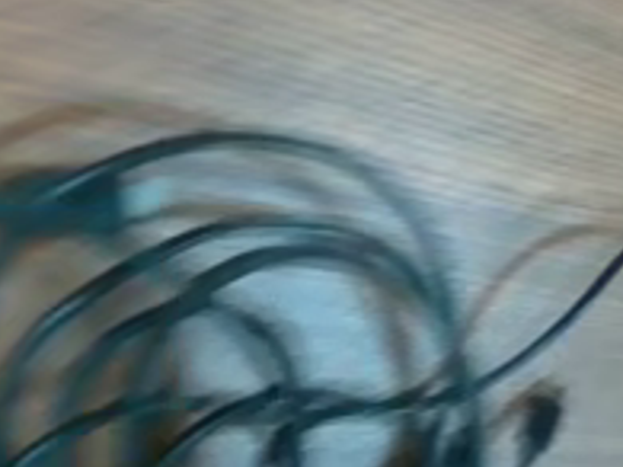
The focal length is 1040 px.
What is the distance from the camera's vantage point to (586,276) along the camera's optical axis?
0.313m

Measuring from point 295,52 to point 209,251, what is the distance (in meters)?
0.050

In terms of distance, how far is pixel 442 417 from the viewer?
11.12 inches

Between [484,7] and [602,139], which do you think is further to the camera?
[602,139]

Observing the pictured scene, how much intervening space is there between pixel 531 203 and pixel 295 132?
3.28 inches

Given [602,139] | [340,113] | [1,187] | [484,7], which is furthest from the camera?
[602,139]

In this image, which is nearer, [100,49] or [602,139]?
[100,49]

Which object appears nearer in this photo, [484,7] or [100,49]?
[100,49]

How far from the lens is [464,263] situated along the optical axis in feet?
0.926

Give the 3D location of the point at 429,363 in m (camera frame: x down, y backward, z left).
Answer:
(0.035, -0.278, -0.032)

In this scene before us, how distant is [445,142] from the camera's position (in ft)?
0.899

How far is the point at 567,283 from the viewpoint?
0.308 meters

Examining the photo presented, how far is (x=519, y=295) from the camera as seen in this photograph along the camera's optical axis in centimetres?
29.6

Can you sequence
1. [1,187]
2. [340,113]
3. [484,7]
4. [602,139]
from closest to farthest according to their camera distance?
[1,187] → [340,113] → [484,7] → [602,139]

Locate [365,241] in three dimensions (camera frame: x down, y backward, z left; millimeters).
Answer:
(2, -261, -14)

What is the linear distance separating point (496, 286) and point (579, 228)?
0.037m

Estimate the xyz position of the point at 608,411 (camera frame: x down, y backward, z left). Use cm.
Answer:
(5.7, -32.6, -9.6)

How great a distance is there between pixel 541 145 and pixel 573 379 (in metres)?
0.073

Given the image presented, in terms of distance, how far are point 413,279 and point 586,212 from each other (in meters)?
0.070

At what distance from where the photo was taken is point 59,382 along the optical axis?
0.217 metres

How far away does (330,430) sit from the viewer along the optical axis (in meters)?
0.260

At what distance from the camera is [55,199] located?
213 mm
